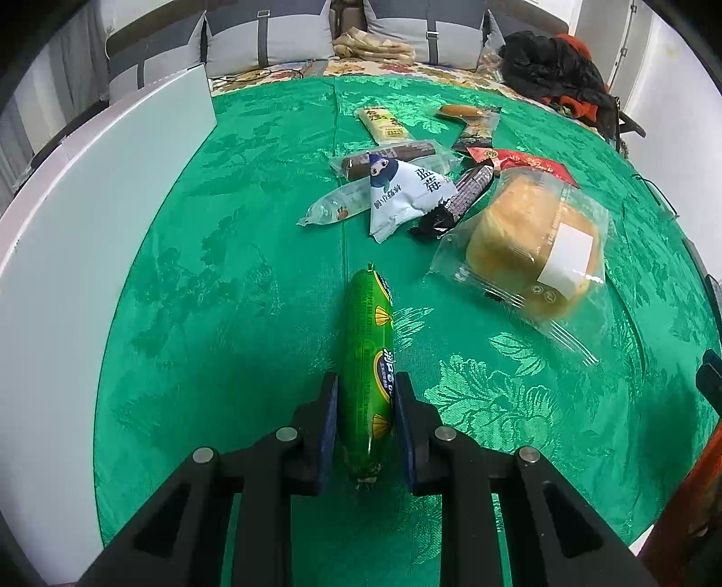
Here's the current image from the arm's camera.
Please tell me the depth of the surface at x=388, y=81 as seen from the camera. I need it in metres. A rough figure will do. Roughly 0.38 metres.
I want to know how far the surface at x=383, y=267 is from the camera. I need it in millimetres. Approximately 164 millimetres.
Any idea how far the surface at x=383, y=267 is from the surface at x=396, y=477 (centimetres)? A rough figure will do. Looks like 11 centimetres.
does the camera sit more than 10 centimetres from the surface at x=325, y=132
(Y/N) Y
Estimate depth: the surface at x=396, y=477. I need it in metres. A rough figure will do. That's 0.11 metres.
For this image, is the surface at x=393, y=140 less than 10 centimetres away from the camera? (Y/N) N
